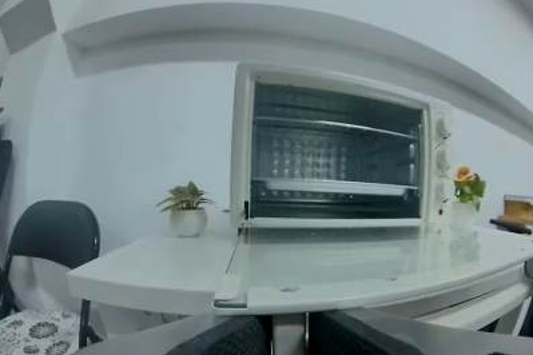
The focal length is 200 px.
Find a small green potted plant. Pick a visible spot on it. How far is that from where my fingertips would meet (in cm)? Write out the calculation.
Where the fingertips would meet: at (297, 294), depth ≈ 11.0 cm
Small green potted plant: at (189, 219), depth ≈ 28.6 cm
Forward = object depth - fingertip depth = 28.6 - 11.0 = 17.6 cm
Right of the fingertips ≈ -14.9 cm
Down from the fingertips ≈ -2.7 cm
Total distance = √(forward² + right² + down²) = √(17.6² + (-14.9)² + (-2.7)²) = 23.2 cm
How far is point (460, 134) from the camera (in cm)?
85.7
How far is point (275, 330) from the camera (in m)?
0.09
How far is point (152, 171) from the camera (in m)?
0.67
